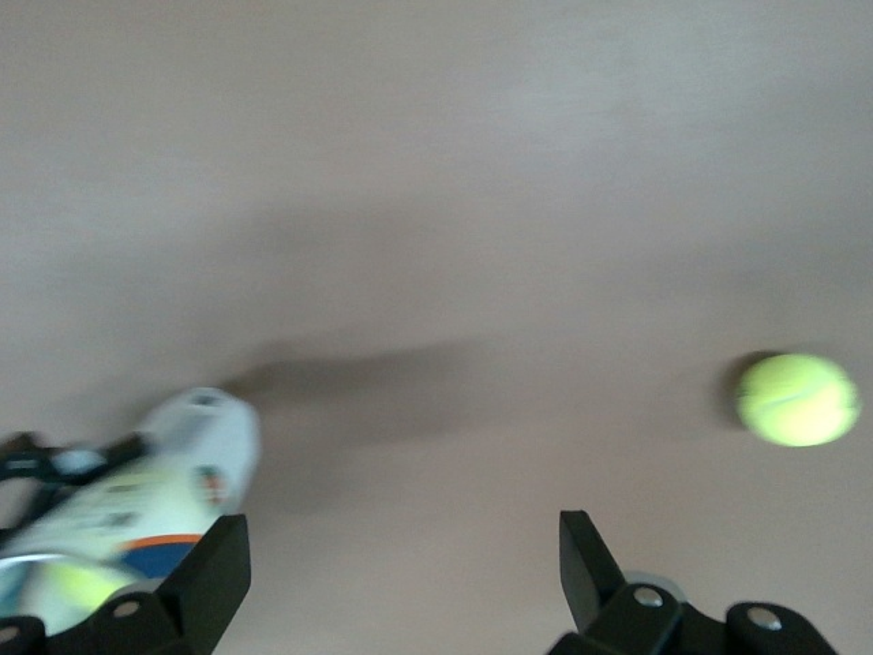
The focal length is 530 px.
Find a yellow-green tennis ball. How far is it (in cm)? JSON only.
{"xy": [795, 399], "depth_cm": 37.1}
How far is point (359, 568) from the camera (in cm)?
47.4
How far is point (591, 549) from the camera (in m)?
0.124
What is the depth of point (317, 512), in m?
0.457
